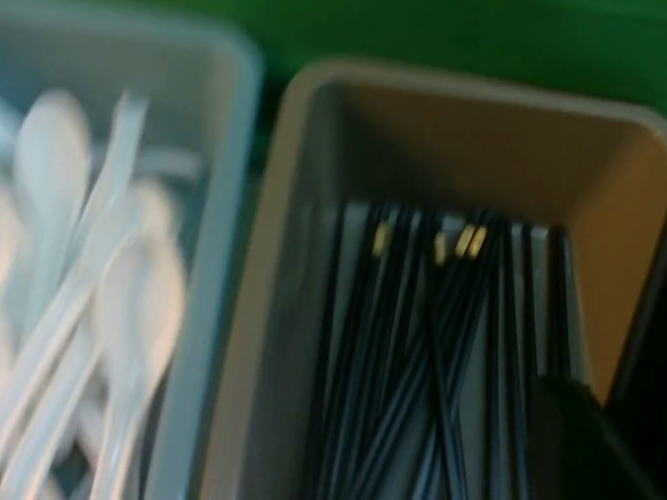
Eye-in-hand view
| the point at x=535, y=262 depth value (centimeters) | 39 |
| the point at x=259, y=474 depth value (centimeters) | 26 |
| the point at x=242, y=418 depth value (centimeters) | 24 |
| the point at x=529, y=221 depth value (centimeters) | 40 |
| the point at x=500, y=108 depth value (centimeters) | 33 |
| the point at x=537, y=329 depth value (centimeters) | 36 |
